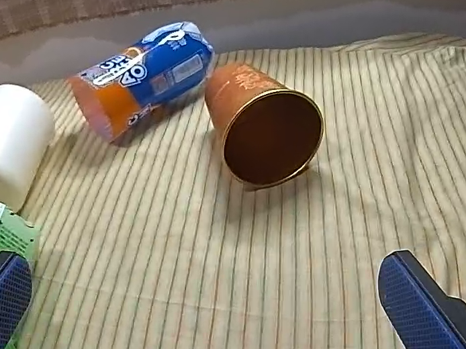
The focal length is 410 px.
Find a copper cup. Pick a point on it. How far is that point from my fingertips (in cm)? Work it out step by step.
Where the fingertips would meet: pixel (209, 248), depth ≈ 12.9 cm
Copper cup: pixel (271, 129), depth ≈ 29.3 cm
Ahead = object depth − fingertip depth = 29.3 − 12.9 = 16.4 cm
Right of the fingertips ≈ 4.6 cm
Down from the fingertips ≈ -4.1 cm
Total distance = √(ahead² + right² + down²) = √(16.4² + 4.6² + (-4.1)²) = 17.5 cm
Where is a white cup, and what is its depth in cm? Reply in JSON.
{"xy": [6, 138], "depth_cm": 28.2}
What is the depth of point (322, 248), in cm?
23.2
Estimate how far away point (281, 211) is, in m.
0.26
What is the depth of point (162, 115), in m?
0.37
